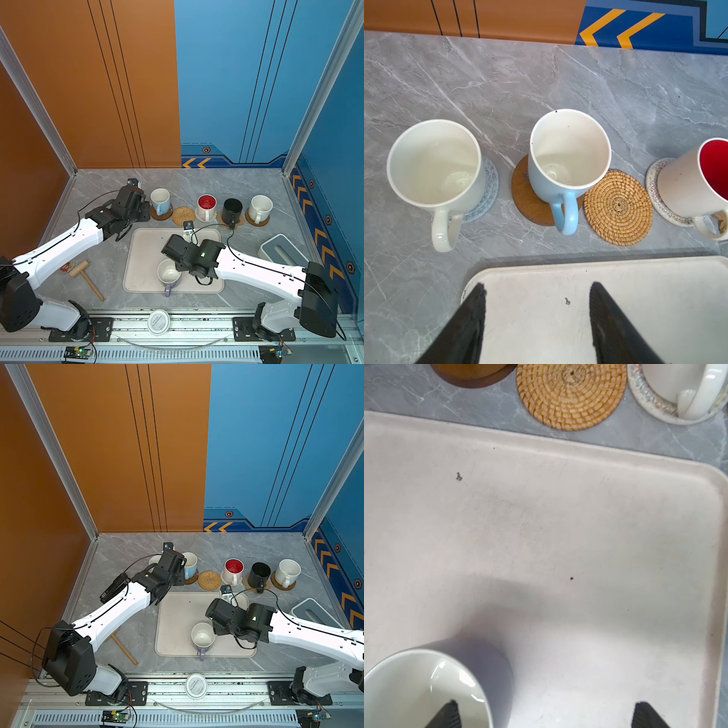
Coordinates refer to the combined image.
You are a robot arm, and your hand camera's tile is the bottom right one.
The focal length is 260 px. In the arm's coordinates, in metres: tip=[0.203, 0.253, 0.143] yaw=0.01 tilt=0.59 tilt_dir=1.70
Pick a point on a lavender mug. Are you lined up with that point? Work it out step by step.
Lavender mug: pixel (401, 695)
Spot straight below the gripper: (560, 650)
Error right in the picture ≈ -0.106 m
Error up in the picture ≈ -0.019 m
Picture right, in the arm's axes = (cos(yaw), sin(yaw)) = (cos(0.01), sin(0.01)) = (1.000, 0.010)
Picture up, in the arm's axes = (-sin(yaw), cos(yaw)) = (-0.010, 1.000)
Move = error right × picture right + error up × picture up = -0.106 × (1.000, 0.010) + (-0.019) × (-0.010, 1.000) = (-0.106, -0.020) m
Goal = tip + move = (0.203, 0.253) + (-0.106, -0.020) = (0.097, 0.233) m
Length of the move = √((-0.106)² + (-0.020)²) = 0.108 m
Lined up (within 0.02 m)? 0.108 ≥ 0.02, so no
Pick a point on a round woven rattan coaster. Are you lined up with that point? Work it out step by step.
Round woven rattan coaster: pixel (571, 387)
Spot straight below the gripper: (560, 650)
Error right in the picture ≈ 0.014 m
Error up in the picture ≈ 0.233 m
Picture right, in the arm's axes = (cos(yaw), sin(yaw)) = (cos(0.01), sin(0.01)) = (1.000, 0.010)
Picture up, in the arm's axes = (-sin(yaw), cos(yaw)) = (-0.010, 1.000)
Move = error right × picture right + error up × picture up = 0.014 × (1.000, 0.010) + 0.233 × (-0.010, 1.000) = (0.012, 0.233) m
Goal = tip + move = (0.203, 0.253) + (0.012, 0.233) = (0.215, 0.486) m
Length of the move = √(0.012² + 0.233²) = 0.233 m
Lined up (within 0.02 m)? 0.233 ≥ 0.02, so no
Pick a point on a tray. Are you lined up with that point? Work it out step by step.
Tray: pixel (550, 527)
Spot straight below the gripper: (560, 650)
Error right in the picture ≈ -0.008 m
Error up in the picture ≈ 0.103 m
Picture right, in the arm's axes = (cos(yaw), sin(yaw)) = (cos(0.01), sin(0.01)) = (1.000, 0.010)
Picture up, in the arm's axes = (-sin(yaw), cos(yaw)) = (-0.010, 1.000)
Move = error right × picture right + error up × picture up = -0.008 × (1.000, 0.010) + 0.103 × (-0.010, 1.000) = (-0.009, 0.103) m
Goal = tip + move = (0.203, 0.253) + (-0.009, 0.103) = (0.194, 0.356) m
Length of the move = √((-0.009)² + 0.103²) = 0.103 m
Lined up (within 0.02 m)? 0.103 ≥ 0.02, so no
